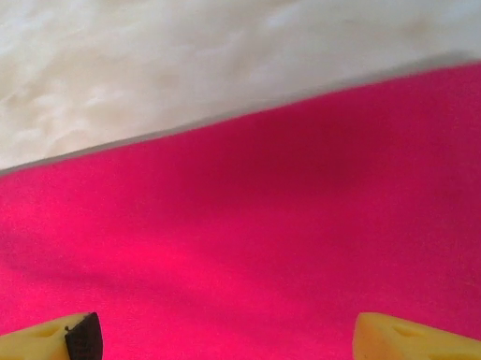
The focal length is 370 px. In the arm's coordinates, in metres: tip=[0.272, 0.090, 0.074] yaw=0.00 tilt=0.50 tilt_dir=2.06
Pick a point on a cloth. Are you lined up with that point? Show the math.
Cloth: pixel (227, 247)
Going straight down, the gripper lands at: (263, 276)
Offset right in the image ≈ -0.016 m
Offset up in the image ≈ 0.012 m
Image right, in the arm's axes = (cos(yaw), sin(yaw)) = (cos(0.00), sin(0.00)) = (1.000, 0.000)
Image up, in the arm's axes = (-sin(yaw), cos(yaw)) = (0.000, 1.000)
Move = offset right · image right + offset up · image up = -0.016 · (1.000, 0.000) + 0.012 · (0.000, 1.000) = (-0.016, 0.012) m
New position = tip + move = (0.272, 0.090) + (-0.016, 0.012) = (0.256, 0.102) m
Length of the move = √((-0.016)² + 0.012²) = 0.02000 m
Lined up (within 0.02 m)? 0.02000 ≥ 0.02, so no
